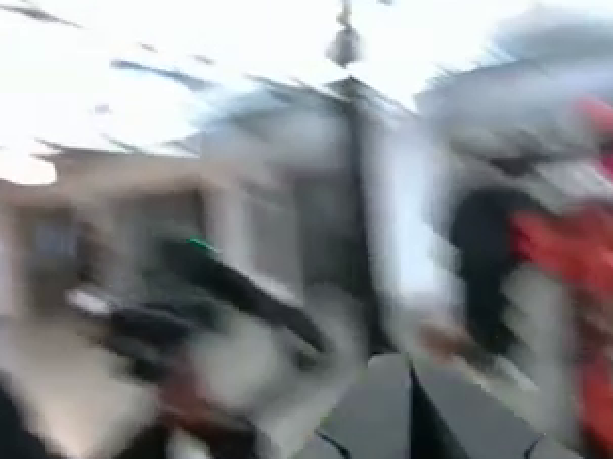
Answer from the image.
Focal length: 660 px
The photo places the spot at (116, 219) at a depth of 3.46m.
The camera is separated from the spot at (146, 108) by 3.51m.
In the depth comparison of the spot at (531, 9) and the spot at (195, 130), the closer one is the spot at (531, 9).
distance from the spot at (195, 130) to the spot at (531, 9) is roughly 1.79m
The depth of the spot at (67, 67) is 3.36m.
